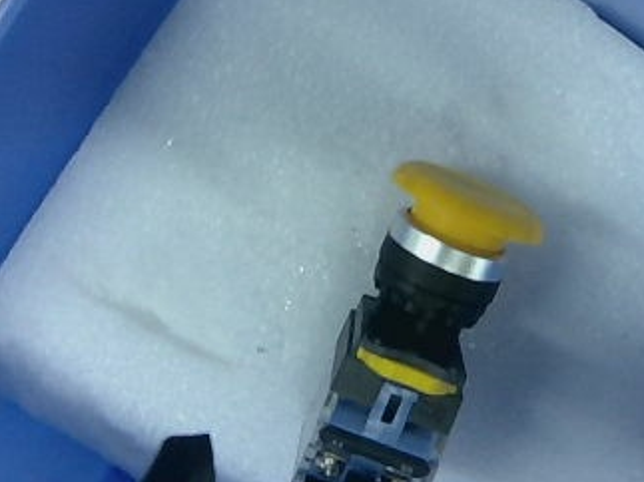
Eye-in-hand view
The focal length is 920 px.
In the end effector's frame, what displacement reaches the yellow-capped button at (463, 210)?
0.2 cm left, 3.1 cm up and 5.7 cm forward.
